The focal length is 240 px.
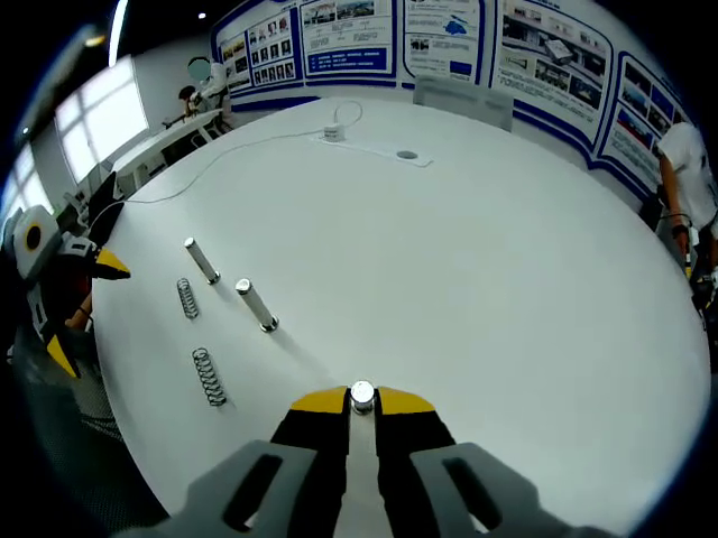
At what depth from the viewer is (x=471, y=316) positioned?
0.193 meters

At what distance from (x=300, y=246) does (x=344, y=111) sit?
66.6 centimetres

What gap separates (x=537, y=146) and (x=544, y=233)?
2.057 ft

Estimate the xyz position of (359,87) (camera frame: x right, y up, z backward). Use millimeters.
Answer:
(-36, 1869, -1802)

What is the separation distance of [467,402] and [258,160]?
519 millimetres

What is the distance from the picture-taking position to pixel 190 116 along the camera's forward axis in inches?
66.38

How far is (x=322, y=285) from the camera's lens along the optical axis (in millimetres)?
216

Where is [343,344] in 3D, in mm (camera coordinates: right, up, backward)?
(-15, -54, -181)

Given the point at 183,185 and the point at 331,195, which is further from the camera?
the point at 183,185

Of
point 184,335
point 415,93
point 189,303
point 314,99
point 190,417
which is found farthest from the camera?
point 314,99

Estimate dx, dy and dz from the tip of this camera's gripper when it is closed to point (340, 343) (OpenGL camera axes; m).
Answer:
(-0.022, 0.008, -0.056)

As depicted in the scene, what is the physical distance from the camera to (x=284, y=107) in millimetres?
2433

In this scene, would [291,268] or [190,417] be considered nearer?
[190,417]

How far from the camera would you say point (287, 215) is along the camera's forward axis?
28.5cm

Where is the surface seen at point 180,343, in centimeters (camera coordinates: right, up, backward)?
(-18.0, -6.6, -17.4)

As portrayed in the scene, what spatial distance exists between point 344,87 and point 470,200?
2.437 meters

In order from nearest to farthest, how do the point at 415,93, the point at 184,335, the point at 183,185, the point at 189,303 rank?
the point at 184,335
the point at 189,303
the point at 183,185
the point at 415,93

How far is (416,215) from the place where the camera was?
28.0 cm

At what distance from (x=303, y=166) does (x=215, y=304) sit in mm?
283

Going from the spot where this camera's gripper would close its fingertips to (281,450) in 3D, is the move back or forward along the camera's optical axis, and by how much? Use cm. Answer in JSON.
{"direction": "back", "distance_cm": 7.3}

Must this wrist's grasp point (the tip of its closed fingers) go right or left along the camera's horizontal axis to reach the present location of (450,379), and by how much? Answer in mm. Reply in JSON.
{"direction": "right", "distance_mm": 63}

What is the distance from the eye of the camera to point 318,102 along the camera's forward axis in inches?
32.62

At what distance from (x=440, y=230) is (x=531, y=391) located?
0.199 meters

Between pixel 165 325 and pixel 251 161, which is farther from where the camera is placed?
pixel 251 161

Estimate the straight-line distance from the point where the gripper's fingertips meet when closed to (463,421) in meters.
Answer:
0.084

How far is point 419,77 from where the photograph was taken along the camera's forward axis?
0.718 meters

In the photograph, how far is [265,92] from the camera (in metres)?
2.365
